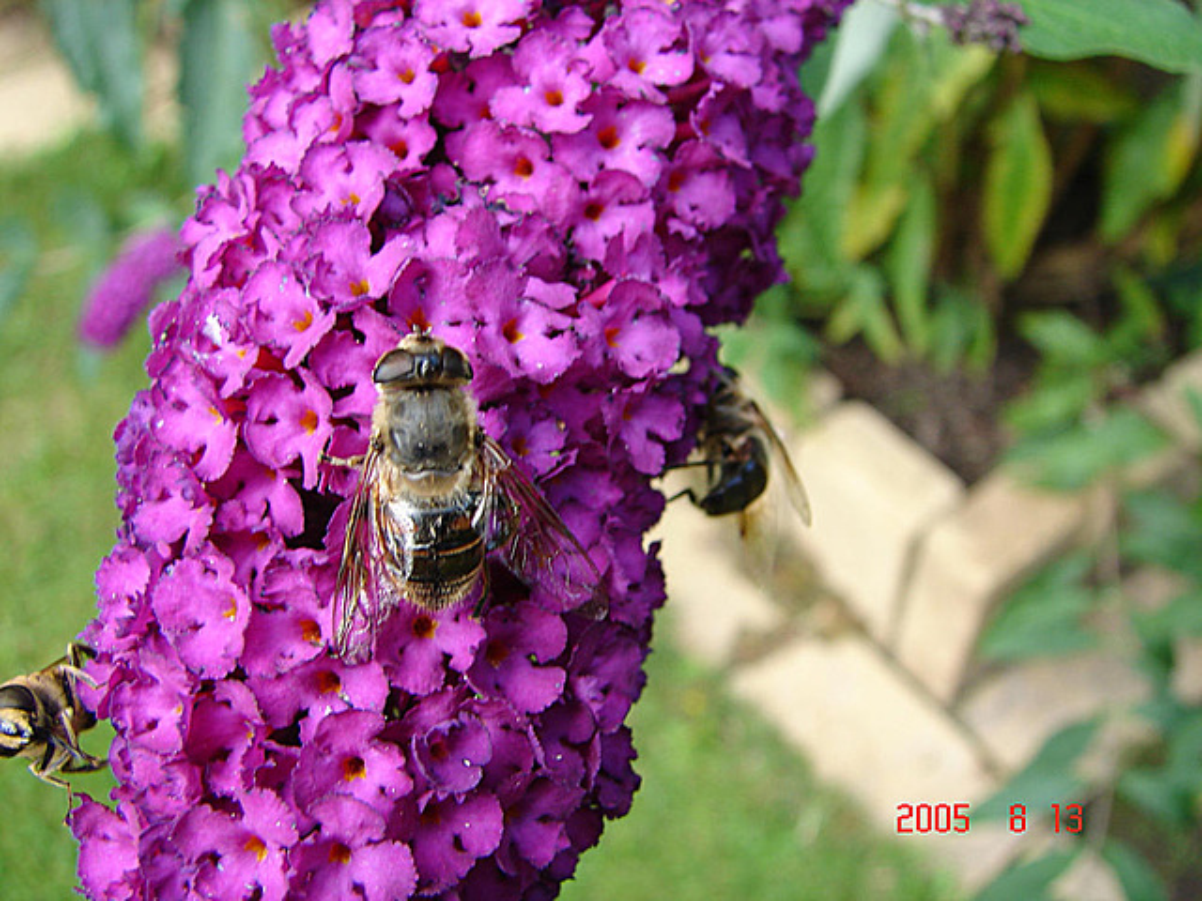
need distance the point at (59, 599) to the purple flower cluster seen at (128, 286)
Answer in meters.
Straight line: 0.190 m.
Figure out the depth difference between the purple flower cluster seen at (128, 286) and the closer point at (406, 475)
Answer in meters.
That's about 0.245 m.
Estimate how far from the lens the point at (626, 672) is. Answer in meters.
I'd estimate 0.355 m.
Give me the depth of the point at (59, 599). Answer in meters.
I'd say 0.726 m.
If you measured straight from the point at (36, 547) to the point at (626, 672) with a ruler, what would you get in meters?
About 0.470 m.
From the viewpoint of this shot, is the point at (36, 547) under 2 m away?
yes
